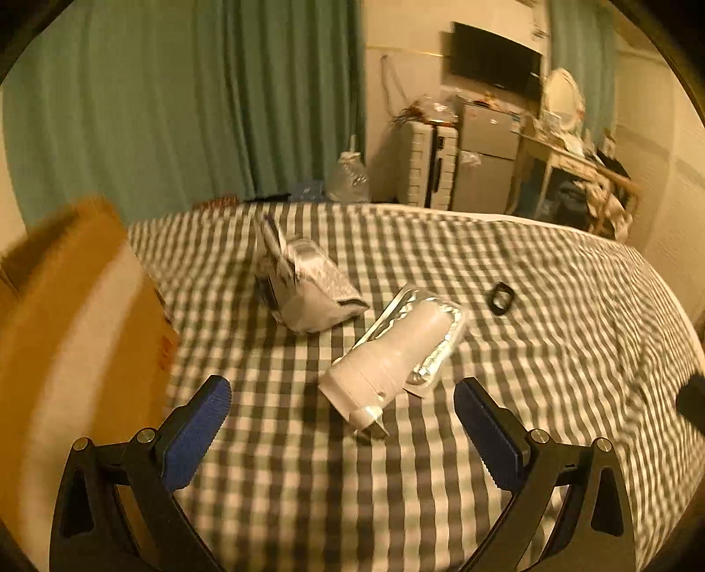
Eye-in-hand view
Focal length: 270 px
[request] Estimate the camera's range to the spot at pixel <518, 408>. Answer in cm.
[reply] Approximately 16.1 centimeters
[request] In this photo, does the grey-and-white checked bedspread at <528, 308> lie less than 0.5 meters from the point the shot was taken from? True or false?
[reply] True
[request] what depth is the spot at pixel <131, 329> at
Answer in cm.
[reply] Approximately 13.5 centimeters
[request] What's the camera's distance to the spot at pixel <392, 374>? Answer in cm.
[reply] Approximately 16.5 centimeters
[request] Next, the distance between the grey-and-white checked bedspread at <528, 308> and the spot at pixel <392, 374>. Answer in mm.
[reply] Approximately 176 millimeters
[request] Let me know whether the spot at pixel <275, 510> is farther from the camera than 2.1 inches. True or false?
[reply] True
